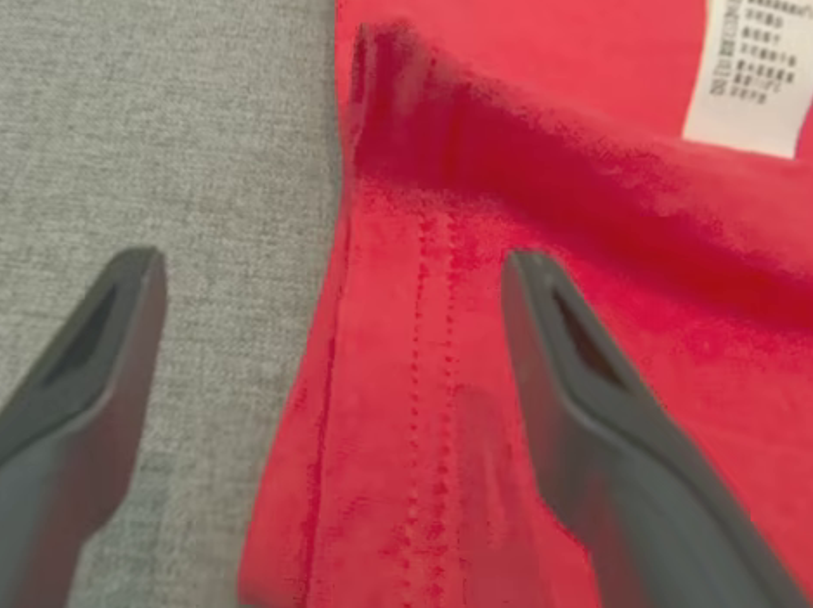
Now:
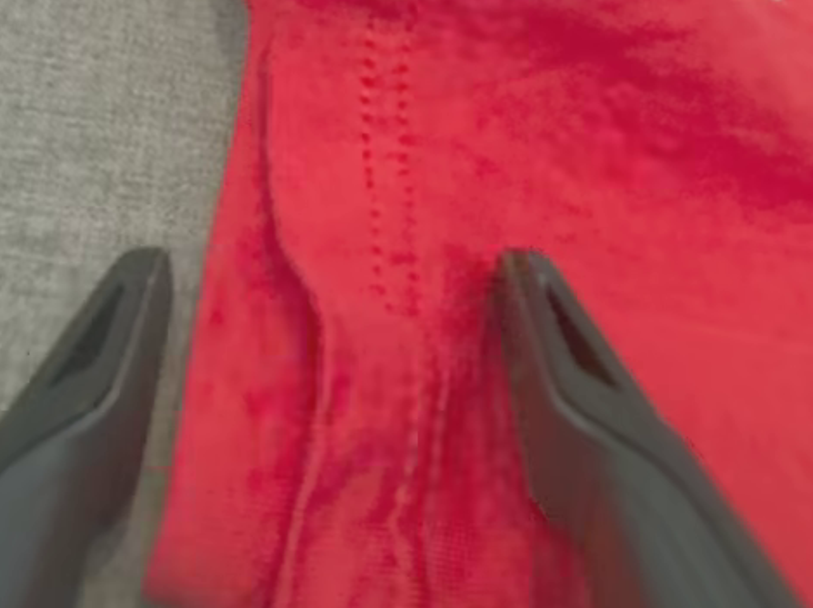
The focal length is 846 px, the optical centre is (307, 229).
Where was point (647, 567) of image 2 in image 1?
on the gripper
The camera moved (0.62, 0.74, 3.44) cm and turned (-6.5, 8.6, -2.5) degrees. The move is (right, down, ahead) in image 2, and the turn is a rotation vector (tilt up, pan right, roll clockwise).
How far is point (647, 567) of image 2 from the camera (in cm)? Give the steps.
In image 1: it moves with the camera, so can't triangulate
Depth ≈ 6.9 cm
